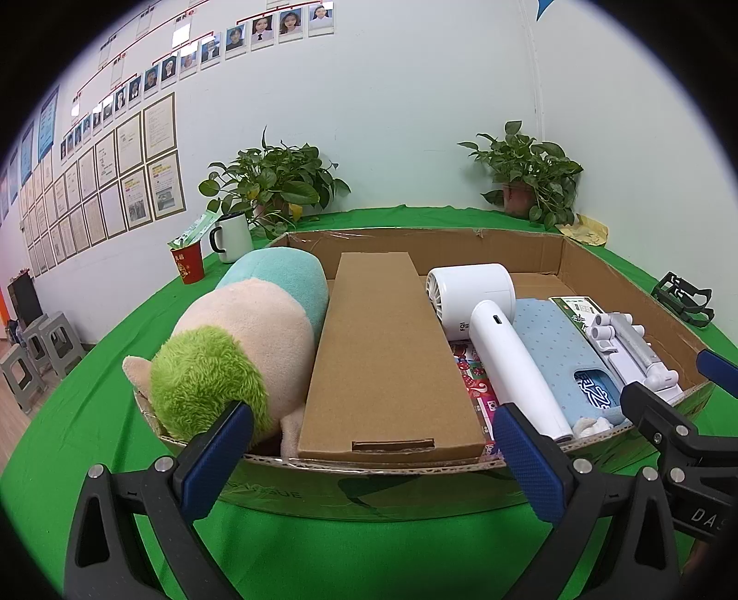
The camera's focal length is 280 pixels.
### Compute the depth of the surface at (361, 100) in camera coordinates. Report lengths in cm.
92.8 centimeters.

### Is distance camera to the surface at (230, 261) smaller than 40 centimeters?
No.

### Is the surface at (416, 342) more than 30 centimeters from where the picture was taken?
No.

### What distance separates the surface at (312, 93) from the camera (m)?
0.910 meters.

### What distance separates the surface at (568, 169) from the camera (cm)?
73.7 centimeters.

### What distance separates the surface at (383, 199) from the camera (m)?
1.145 meters.

